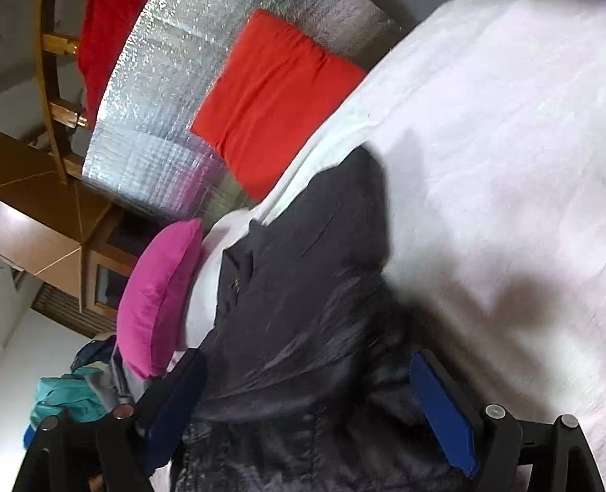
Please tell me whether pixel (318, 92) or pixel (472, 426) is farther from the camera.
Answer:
pixel (318, 92)
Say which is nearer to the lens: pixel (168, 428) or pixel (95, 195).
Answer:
pixel (168, 428)
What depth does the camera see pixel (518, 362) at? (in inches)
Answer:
about 3.6 in
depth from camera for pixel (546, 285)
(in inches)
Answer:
about 3.6 in
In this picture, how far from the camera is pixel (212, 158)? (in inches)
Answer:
about 34.1 in
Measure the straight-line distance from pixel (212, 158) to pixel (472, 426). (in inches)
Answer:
about 36.7 in
